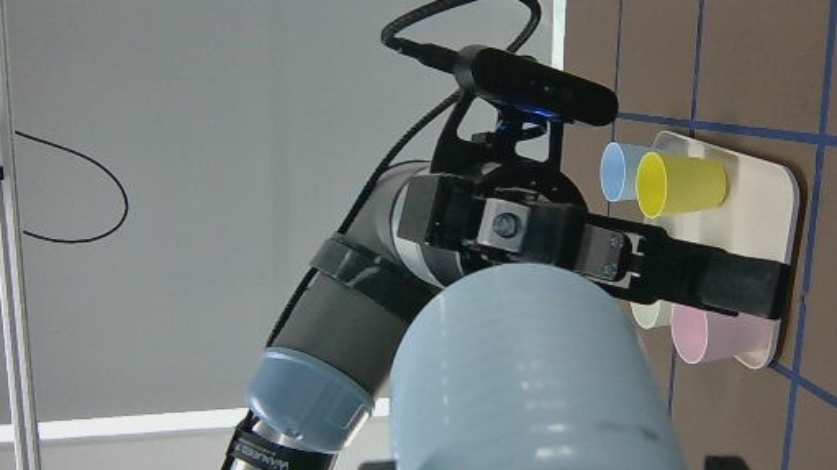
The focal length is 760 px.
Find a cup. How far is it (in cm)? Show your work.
Position in the image: (675, 182)
Edges: (636, 184), (726, 184)
Span in the image = 726 - 636 = 90 px
Physical span ≈ 10.3 cm
Depth = focal length · physical span / span in the image = 760 · 10.3 / 90 = 87.0 cm
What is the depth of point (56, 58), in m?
1.47
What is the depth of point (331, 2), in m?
1.58
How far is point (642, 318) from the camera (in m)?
0.91
